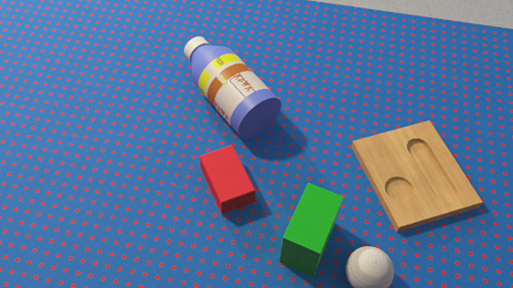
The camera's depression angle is 56°.
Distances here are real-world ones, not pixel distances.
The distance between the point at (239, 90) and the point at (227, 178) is 0.10 metres.
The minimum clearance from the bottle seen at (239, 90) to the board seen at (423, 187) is 0.09 metres.
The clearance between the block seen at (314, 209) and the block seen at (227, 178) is 0.05 metres.
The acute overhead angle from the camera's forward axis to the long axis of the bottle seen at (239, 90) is 39°.
